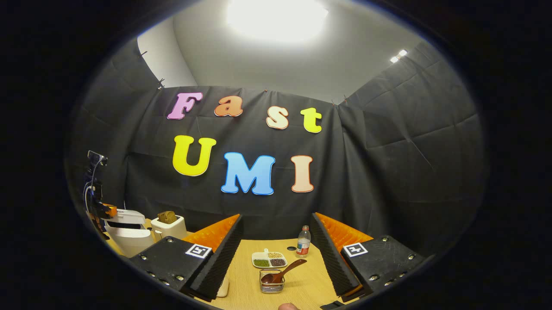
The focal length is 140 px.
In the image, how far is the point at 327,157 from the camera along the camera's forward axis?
3.397 feet

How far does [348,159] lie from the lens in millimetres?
955

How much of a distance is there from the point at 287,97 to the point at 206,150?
870mm

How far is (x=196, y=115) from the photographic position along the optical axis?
2.931ft

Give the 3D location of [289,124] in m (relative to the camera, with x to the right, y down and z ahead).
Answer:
(0.095, -0.297, 1.070)

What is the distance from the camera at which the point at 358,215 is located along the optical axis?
27.64 inches

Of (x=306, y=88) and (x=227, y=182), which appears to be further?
(x=306, y=88)

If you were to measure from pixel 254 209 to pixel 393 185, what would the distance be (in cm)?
86.1

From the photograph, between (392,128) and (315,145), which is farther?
(315,145)

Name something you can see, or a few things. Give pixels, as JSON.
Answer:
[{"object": "wire chopstick holder", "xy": [272, 286]}, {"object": "wooden spoon", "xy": [286, 268]}, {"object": "cooker", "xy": [127, 234]}]

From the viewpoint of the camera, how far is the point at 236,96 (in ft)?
3.44

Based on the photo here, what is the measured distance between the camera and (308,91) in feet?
7.73

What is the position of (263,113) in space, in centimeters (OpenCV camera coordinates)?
(-10.8, -40.5, 105.1)

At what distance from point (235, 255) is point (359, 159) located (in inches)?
40.76

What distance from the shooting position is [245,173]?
2.862 ft

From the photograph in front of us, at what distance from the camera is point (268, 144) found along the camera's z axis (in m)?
0.97

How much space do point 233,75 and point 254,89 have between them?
1.51m

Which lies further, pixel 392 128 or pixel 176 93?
pixel 176 93
